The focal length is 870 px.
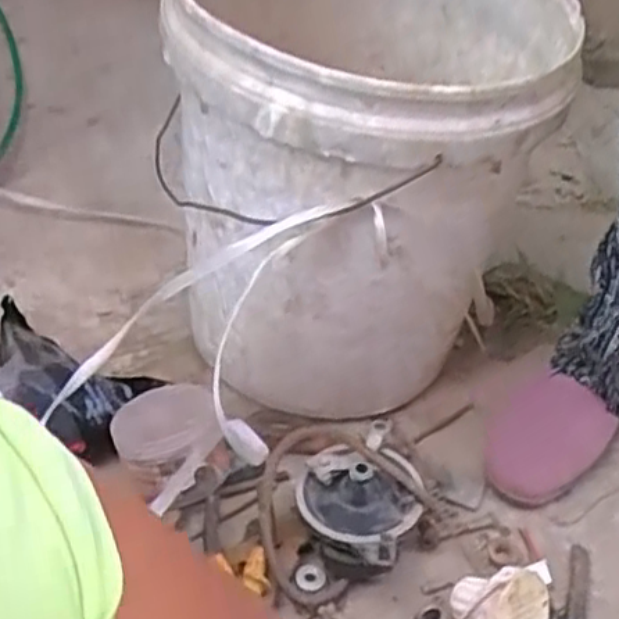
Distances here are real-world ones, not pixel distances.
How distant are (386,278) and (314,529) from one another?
0.204 m

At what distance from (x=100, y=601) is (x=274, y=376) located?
0.583 metres

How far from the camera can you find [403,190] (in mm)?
600

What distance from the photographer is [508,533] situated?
74.2 cm

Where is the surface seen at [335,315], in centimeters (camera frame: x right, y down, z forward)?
(2.1, 0.5, 71.4)

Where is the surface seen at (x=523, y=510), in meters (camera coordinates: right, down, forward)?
(0.187, 0.174, 0.759)

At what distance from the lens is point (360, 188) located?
0.603 m

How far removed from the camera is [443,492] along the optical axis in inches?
29.70

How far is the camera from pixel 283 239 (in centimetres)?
60.6

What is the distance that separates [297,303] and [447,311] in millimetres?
139

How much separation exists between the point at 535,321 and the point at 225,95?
471 millimetres

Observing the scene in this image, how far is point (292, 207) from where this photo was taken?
2.103 ft

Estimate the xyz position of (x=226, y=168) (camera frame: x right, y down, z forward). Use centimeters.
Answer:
(-6.4, -10.9, 67.4)

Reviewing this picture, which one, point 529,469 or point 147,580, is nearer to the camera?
point 147,580

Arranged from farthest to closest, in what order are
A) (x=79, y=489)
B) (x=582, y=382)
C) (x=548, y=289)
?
1. (x=548, y=289)
2. (x=582, y=382)
3. (x=79, y=489)

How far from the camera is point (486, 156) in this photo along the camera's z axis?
0.600m

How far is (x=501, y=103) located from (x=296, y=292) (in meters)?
0.216

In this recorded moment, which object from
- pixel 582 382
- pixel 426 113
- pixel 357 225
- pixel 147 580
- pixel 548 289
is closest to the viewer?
pixel 147 580

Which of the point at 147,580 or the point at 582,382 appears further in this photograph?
the point at 582,382

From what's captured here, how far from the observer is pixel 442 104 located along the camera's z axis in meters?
0.568

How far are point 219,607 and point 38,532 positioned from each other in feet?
0.243

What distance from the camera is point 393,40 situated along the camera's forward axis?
845mm

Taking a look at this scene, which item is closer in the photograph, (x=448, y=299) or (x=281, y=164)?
(x=281, y=164)
